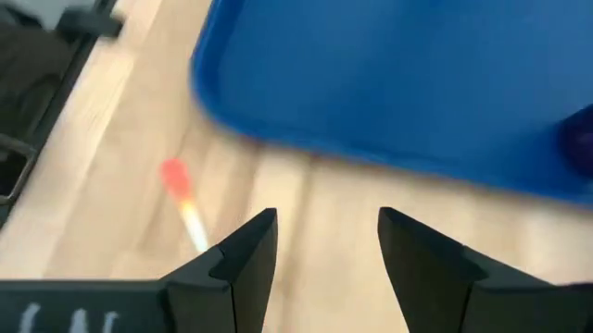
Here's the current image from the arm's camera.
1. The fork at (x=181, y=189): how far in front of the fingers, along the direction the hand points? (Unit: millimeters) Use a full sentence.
The along-axis distance from the fingertips to the fork at (x=181, y=189) works out to 132 millimeters.
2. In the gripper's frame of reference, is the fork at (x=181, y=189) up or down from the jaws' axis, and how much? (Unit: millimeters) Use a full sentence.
The TCP, moving up or down in the end effector's frame to center on the fork at (x=181, y=189), needs to go 49 millimeters down.
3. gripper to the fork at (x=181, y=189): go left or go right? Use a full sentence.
Compared with the jaws, the fork at (x=181, y=189) is off to the left.
